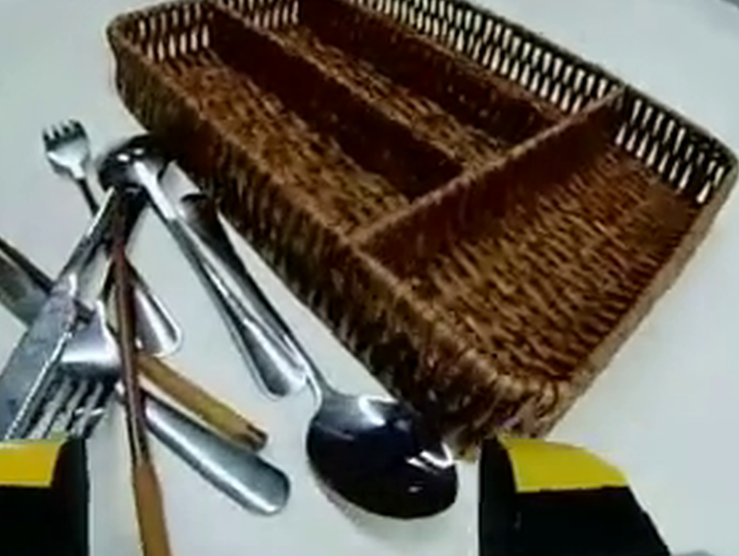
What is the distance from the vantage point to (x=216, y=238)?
26.9cm

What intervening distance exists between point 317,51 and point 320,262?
0.812ft

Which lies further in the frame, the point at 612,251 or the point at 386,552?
the point at 612,251

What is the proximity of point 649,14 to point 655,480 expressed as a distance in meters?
0.65

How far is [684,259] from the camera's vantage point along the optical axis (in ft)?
0.78

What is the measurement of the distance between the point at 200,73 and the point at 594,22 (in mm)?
449

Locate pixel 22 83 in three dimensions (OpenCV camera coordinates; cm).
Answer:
(-26.1, -14.4, 34.9)

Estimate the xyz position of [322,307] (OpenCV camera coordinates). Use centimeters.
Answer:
(-2.0, 1.2, 24.1)

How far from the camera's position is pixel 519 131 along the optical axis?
1.069 ft

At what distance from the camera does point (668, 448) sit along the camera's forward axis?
0.22 meters

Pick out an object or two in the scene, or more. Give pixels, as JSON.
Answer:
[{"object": "wicker tray", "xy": [445, 182]}]

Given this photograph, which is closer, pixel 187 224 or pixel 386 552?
pixel 386 552

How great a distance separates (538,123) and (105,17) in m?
0.40

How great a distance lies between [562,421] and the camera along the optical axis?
22.5 cm

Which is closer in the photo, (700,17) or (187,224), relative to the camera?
(187,224)

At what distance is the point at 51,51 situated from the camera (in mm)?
385

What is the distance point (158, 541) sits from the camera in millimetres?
165

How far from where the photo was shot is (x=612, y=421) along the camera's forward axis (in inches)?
8.96
